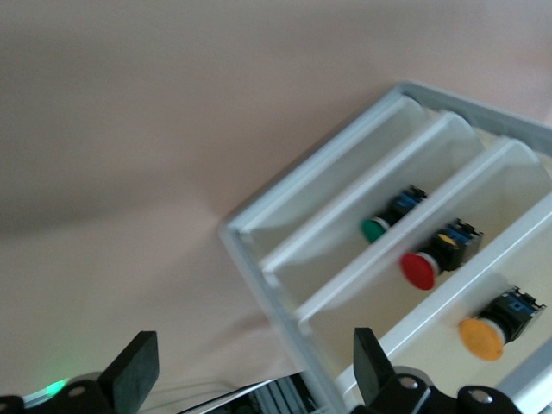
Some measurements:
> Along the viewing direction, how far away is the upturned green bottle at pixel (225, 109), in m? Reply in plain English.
The camera can't see the upturned green bottle from here.
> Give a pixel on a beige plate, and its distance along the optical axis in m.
No beige plate in view, so I can't say.
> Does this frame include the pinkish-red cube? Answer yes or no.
no
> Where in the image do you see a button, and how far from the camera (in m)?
(480, 339), 0.292 m
